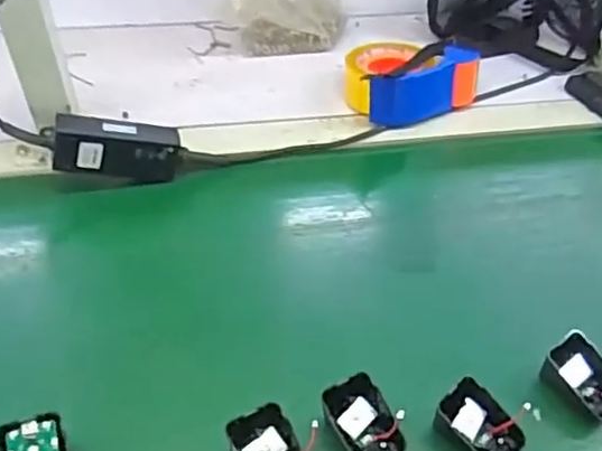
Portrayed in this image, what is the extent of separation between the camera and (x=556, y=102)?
2.716 ft

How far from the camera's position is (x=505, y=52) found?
3.020 ft

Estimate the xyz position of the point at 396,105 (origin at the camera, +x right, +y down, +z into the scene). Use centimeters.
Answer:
(11.2, -14.0, 77.2)

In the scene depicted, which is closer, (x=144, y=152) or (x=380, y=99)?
(x=144, y=152)

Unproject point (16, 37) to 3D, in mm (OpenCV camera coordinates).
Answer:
(-250, -166, 623)

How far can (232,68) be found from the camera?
2.871 ft

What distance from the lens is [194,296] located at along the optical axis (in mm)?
705

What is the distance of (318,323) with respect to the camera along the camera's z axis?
677 mm

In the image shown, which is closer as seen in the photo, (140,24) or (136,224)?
(136,224)

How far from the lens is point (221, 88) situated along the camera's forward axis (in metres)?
0.84

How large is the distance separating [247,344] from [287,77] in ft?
1.17

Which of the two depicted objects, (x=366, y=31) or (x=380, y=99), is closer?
(x=380, y=99)

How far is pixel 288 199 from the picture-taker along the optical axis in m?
0.72

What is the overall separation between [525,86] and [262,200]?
38.7cm

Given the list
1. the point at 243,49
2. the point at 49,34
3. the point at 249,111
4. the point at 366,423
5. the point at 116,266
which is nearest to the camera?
the point at 366,423

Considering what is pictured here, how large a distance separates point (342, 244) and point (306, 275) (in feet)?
0.16

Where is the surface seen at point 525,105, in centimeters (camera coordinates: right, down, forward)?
(28.4, -15.2, 82.4)

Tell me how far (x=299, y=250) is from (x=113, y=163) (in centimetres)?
20.2

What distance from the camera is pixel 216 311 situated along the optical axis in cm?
70.0

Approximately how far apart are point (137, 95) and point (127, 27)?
0.14 meters

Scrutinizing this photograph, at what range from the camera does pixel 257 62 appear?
883 mm

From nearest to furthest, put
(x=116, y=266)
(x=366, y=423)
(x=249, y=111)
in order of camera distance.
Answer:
(x=366, y=423)
(x=116, y=266)
(x=249, y=111)

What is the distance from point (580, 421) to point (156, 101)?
0.59 meters
